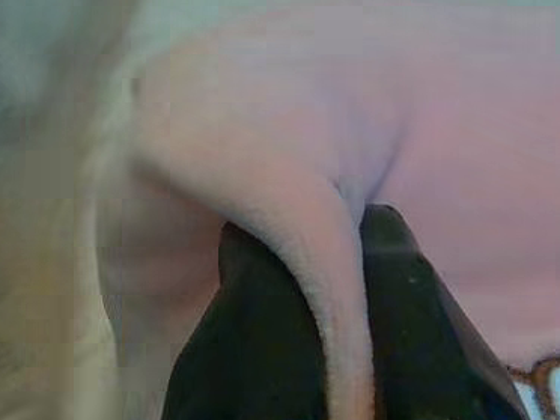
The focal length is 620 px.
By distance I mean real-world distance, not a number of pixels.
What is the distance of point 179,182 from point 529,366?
6.6 cm

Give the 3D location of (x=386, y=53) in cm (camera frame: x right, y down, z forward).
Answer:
(2.1, -3.1, 11.9)

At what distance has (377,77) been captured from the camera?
114mm

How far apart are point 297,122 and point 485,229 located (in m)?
0.044

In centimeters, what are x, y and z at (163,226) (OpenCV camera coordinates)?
(-2.0, 0.3, 10.4)

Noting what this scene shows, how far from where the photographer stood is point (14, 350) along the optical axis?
323 millimetres

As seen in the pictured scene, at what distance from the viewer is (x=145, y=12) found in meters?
0.880

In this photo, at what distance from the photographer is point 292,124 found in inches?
3.54

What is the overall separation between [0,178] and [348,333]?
0.370 metres

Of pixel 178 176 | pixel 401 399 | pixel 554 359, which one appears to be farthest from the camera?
pixel 554 359

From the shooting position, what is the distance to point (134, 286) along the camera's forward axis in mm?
124

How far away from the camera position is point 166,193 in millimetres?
94

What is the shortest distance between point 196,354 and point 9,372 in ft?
0.962

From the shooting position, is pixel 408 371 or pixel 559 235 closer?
pixel 408 371

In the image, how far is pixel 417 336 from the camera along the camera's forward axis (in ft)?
0.200

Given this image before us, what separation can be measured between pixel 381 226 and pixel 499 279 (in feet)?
0.152

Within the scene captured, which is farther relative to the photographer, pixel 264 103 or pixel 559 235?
pixel 559 235

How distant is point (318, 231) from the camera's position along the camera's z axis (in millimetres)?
67

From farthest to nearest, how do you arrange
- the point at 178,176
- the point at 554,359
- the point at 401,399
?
the point at 554,359, the point at 178,176, the point at 401,399

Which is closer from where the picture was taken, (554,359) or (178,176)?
(178,176)

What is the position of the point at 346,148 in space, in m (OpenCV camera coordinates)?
(0.011, -0.010, 0.104)

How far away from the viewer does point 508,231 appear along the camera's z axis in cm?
11.4

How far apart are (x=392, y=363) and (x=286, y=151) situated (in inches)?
1.24
